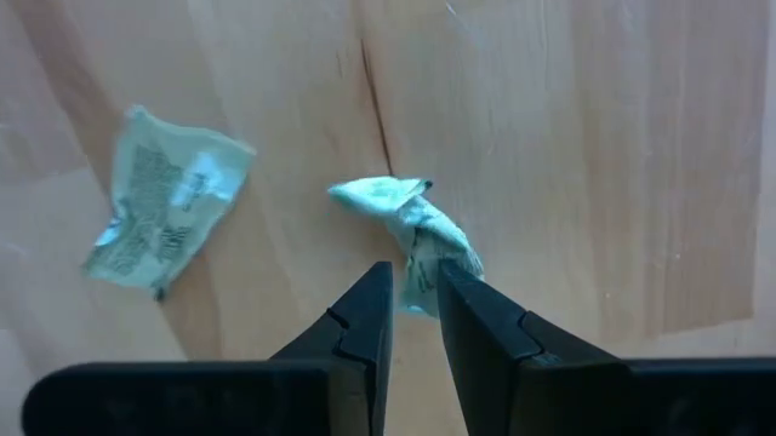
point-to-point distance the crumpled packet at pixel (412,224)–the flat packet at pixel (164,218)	6.9 cm
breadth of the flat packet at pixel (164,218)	2.9 cm
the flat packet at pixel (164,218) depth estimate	11.0 cm
